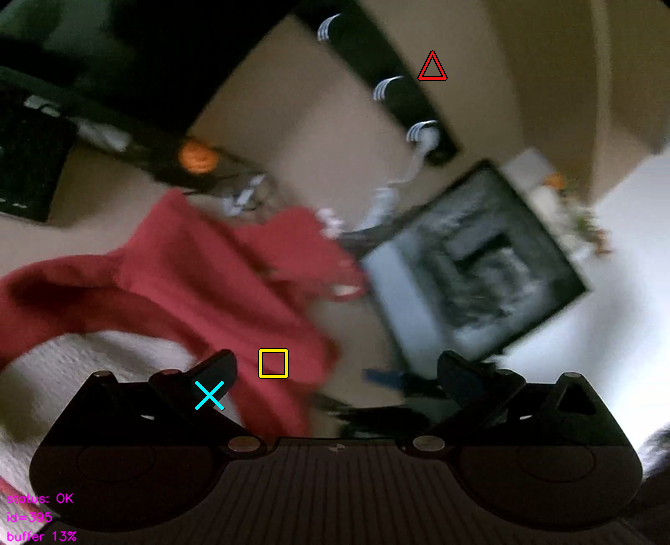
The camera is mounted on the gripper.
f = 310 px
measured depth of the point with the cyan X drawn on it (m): 0.11
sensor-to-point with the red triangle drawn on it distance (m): 0.44
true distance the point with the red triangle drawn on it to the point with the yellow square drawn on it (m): 0.52
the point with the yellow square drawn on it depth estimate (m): 0.28
